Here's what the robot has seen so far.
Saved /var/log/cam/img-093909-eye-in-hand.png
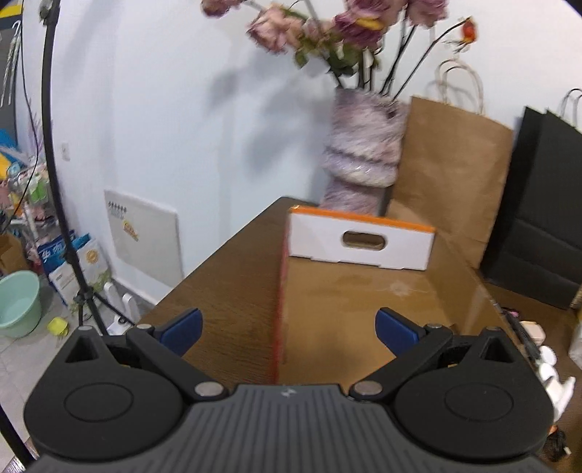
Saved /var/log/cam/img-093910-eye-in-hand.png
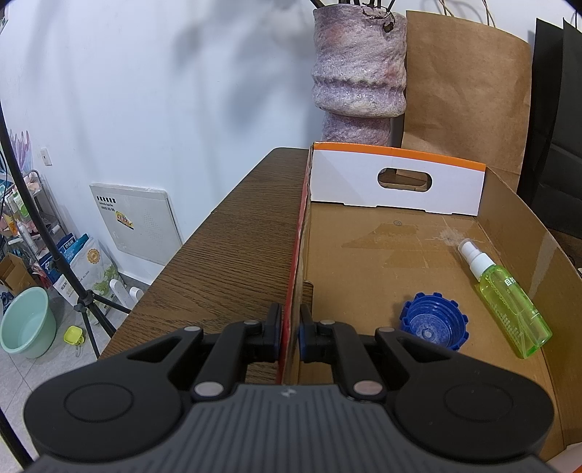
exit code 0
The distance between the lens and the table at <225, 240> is 28 cm.
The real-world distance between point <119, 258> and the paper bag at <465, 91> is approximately 129 cm.
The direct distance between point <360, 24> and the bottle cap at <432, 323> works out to 32 cm.
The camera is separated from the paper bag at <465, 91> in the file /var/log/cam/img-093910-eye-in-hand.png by 28 cm.
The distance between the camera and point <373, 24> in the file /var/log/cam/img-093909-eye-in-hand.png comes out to 23 cm.
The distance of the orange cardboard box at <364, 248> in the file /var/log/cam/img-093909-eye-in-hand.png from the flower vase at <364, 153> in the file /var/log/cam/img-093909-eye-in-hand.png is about 14 cm.
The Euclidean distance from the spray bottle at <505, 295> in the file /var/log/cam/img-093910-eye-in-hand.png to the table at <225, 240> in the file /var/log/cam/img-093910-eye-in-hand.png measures 27 cm.
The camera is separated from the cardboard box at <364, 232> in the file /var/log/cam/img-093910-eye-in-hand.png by 28 cm.
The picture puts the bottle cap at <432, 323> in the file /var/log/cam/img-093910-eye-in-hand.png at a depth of 17 cm.
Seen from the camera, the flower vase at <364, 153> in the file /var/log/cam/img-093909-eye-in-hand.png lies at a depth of 39 cm.
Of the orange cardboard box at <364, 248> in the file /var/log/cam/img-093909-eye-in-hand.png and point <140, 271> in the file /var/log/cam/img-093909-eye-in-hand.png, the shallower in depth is the orange cardboard box at <364, 248> in the file /var/log/cam/img-093909-eye-in-hand.png.
